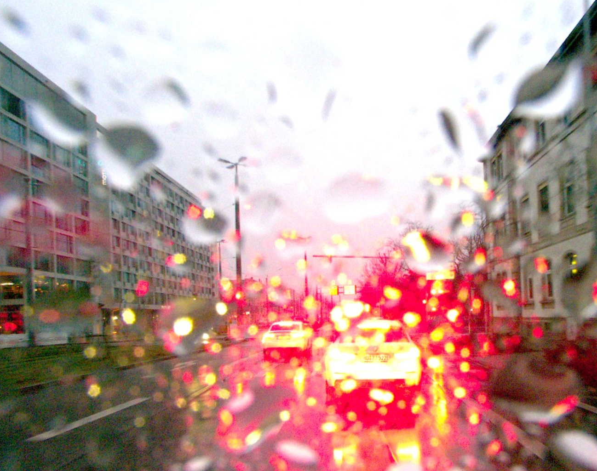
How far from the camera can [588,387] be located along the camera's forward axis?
7.71 metres

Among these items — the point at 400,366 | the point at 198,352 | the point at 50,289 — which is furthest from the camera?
the point at 50,289

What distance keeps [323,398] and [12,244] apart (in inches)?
2424

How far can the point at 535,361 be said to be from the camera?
10.4 meters

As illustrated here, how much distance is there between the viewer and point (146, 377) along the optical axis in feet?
39.9

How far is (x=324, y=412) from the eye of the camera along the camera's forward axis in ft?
23.5

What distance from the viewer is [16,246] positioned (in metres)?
59.3

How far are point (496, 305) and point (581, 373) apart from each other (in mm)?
19299

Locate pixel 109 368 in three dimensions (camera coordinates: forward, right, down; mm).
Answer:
(13531, -5540, 3980)

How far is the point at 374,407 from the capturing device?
279 inches

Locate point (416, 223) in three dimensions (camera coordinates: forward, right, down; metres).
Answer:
(28.34, 7.69, -0.69)

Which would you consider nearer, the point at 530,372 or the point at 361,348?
the point at 361,348

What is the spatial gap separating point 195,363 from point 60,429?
9218mm

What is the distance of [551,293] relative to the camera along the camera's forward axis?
20.8m

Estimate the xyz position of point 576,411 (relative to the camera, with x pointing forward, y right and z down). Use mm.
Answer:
(7972, 5652, 3472)

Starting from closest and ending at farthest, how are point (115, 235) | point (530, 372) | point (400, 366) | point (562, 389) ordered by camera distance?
point (400, 366)
point (562, 389)
point (530, 372)
point (115, 235)

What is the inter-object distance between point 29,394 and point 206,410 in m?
5.07

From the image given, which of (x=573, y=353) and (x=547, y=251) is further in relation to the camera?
(x=547, y=251)

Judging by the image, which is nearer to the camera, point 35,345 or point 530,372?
point 530,372

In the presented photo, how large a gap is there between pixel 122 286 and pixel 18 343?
146 feet

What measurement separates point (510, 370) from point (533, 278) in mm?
13566

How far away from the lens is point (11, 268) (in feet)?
190

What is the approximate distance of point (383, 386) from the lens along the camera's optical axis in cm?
718
